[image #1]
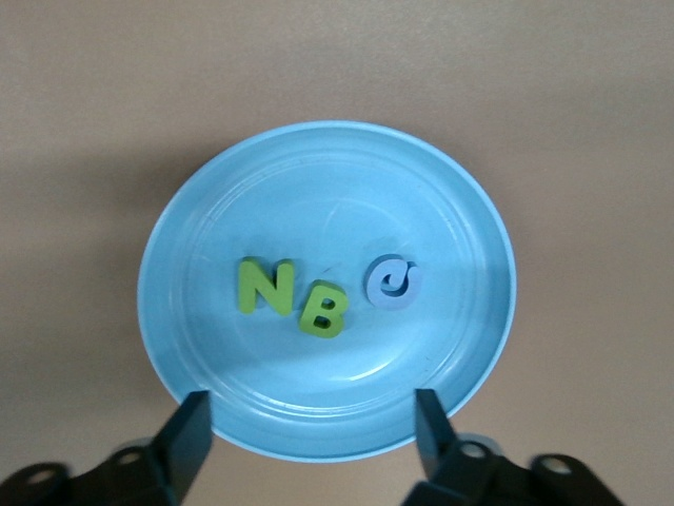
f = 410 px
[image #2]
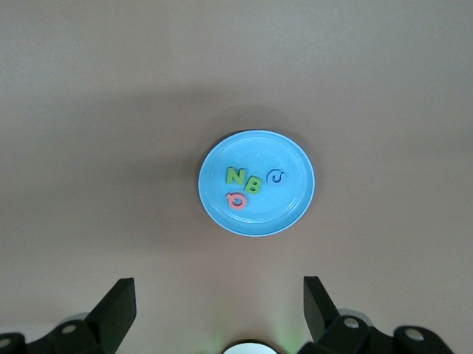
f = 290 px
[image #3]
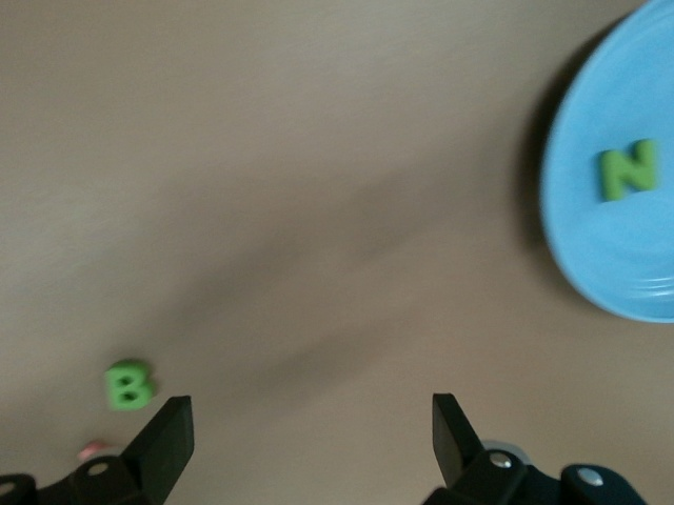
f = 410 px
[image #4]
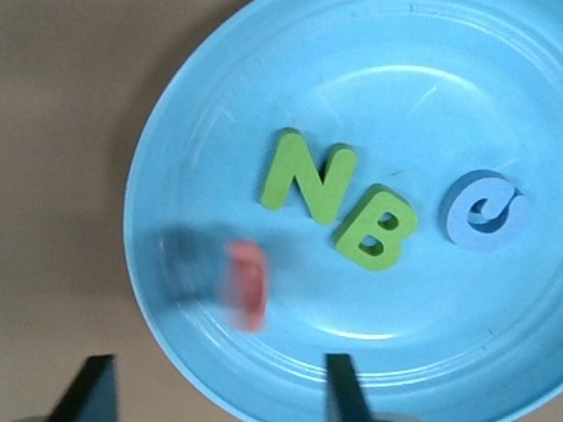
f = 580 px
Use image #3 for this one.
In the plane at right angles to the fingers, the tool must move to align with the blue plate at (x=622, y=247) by 19.4 cm to the right and 5.2 cm up.
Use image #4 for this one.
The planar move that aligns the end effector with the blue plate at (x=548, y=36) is 11.1 cm to the right and 10.2 cm up.
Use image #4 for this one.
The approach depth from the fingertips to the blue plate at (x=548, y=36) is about 4.3 cm.
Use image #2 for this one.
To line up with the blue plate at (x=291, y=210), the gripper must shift right.
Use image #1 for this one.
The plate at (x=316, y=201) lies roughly 10.1 cm from the fingertips.
